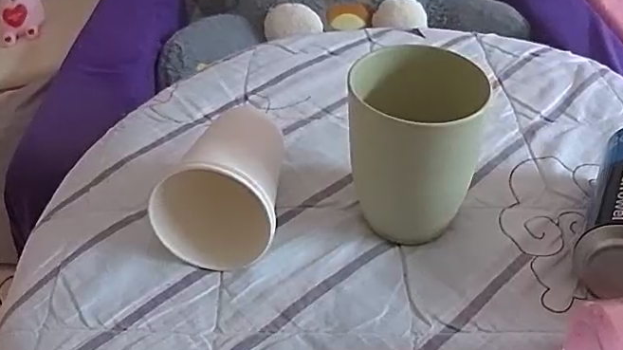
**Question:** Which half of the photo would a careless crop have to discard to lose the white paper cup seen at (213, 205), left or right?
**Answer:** Left.

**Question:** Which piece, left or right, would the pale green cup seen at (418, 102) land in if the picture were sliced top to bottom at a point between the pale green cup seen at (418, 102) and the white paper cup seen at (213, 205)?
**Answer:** Right.

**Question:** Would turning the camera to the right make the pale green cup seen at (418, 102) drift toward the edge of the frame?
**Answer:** No.

